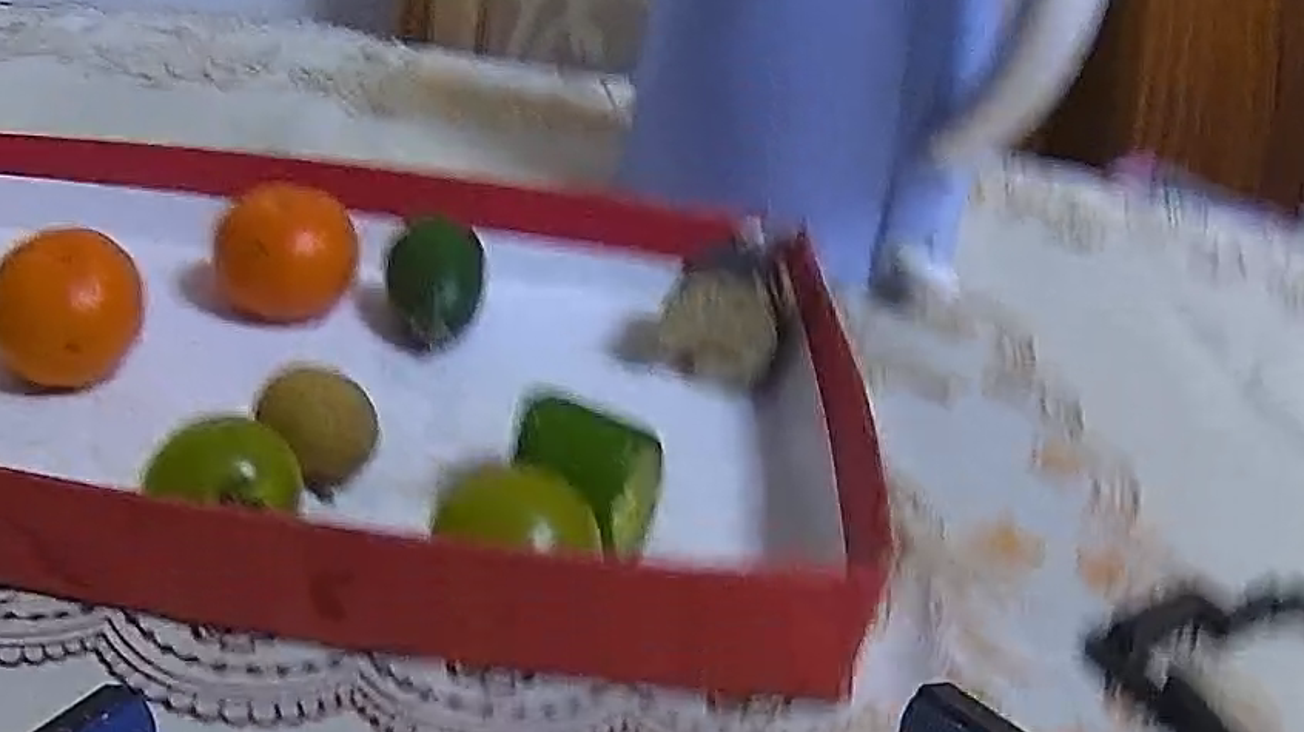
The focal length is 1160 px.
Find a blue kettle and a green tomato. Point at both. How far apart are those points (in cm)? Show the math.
Blue kettle: at (830, 73), depth ≈ 38.6 cm
Green tomato: at (230, 461), depth ≈ 22.1 cm
Offset in the image plane ≈ 21.1 cm
Depth offset = 38.6 - 22.1 = 16.5 cm
Straight-line distance = sqrt(offset in the image plane^2 + depth offset^2) = sqrt(21.1^2 + 16.5^2) = 26.8 cm
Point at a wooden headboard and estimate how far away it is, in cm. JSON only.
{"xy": [1300, 37], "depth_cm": 90.5}
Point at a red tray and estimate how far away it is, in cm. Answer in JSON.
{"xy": [760, 580], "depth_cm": 20.2}
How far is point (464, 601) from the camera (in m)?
0.207
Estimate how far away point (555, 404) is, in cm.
23.8
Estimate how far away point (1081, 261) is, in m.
0.500
